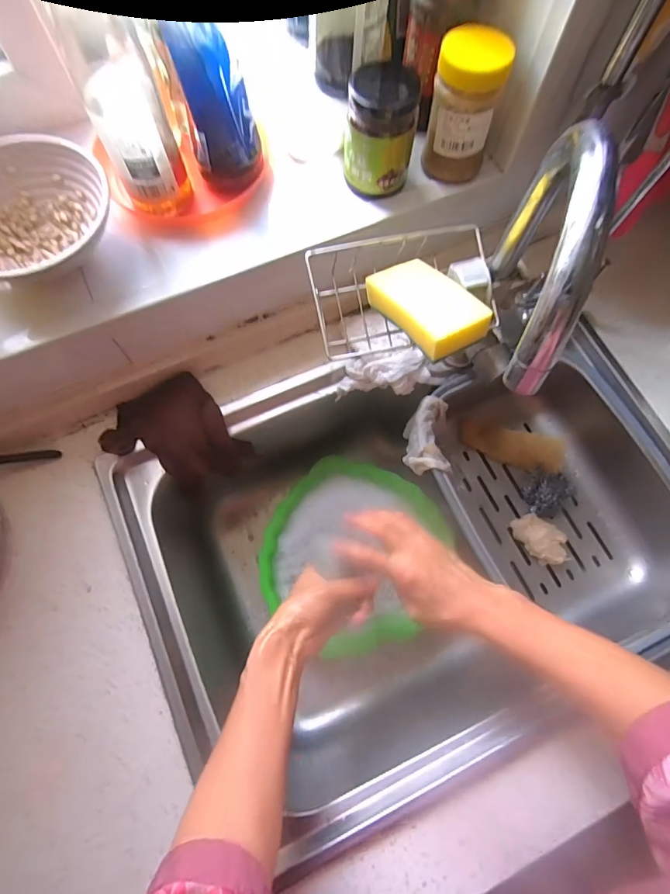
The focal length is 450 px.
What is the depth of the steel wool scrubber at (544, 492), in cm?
60.0
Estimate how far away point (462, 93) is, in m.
0.418
